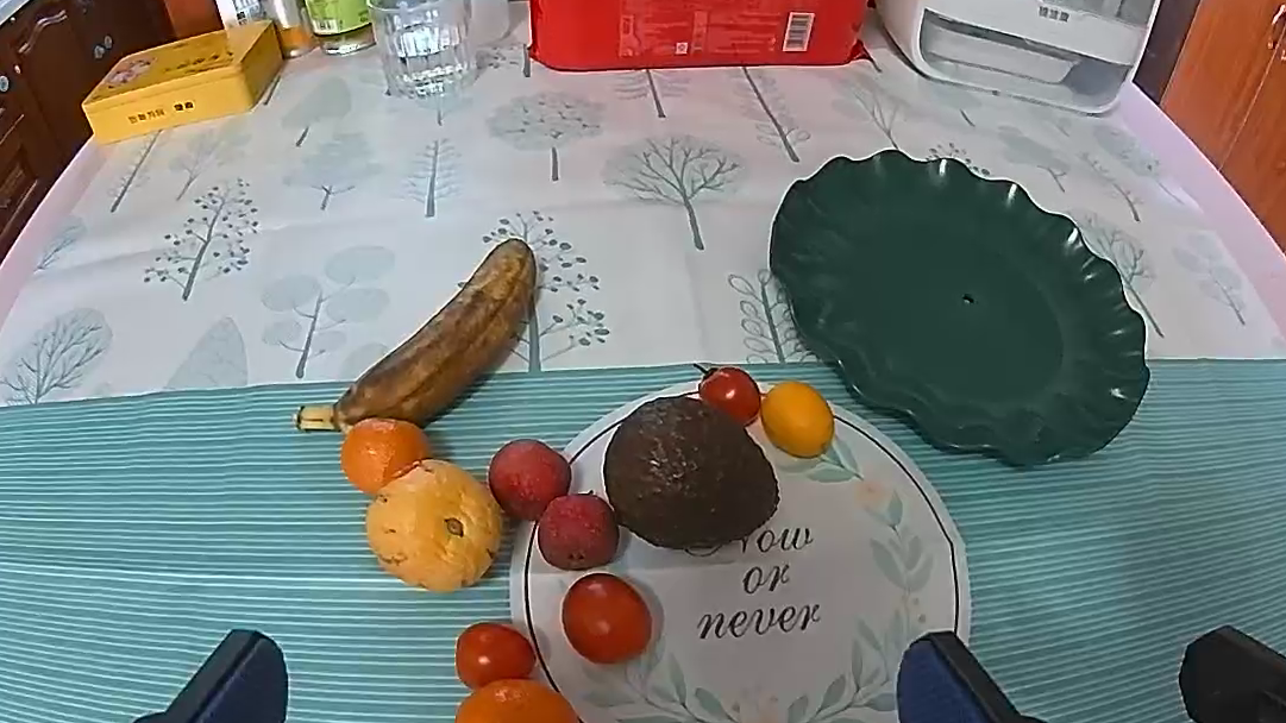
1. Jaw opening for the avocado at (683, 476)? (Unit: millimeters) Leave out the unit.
62
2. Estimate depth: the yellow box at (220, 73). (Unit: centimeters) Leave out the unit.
52.2
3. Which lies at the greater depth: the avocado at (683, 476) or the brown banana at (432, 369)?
brown banana
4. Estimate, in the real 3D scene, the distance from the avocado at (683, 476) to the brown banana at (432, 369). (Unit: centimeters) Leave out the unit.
13.1
